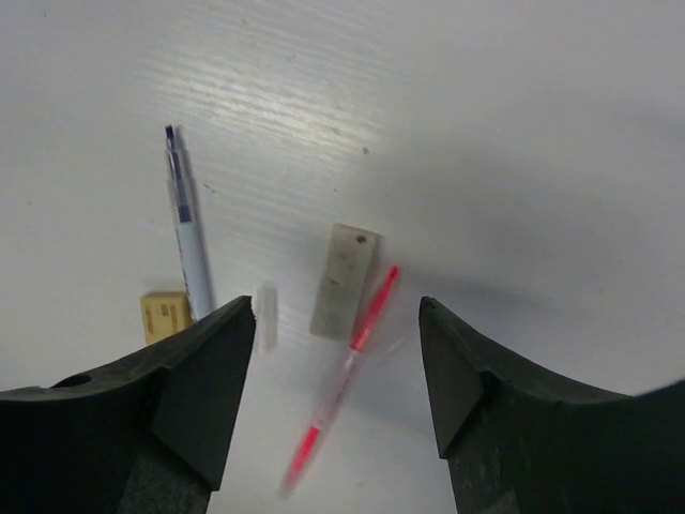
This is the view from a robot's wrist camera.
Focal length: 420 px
[request] Give me the range from the camera to the surface at (x=580, y=243).
[reply] 194 millimetres.
[request] the surface at (x=332, y=379) further from lens than the surface at (x=539, y=105)
[reply] Yes.
[request] Range to the surface at (x=102, y=41)?
[reply] 190 millimetres.
[request] Let me know the depth of the surface at (x=194, y=388).
[reply] 95 millimetres.
[request] How far is the surface at (x=408, y=185) from me, looking through this camera?
[reply] 194 millimetres.
[request] Can you measure the surface at (x=580, y=243) to the surface at (x=408, y=185)?
[reply] 84 millimetres.
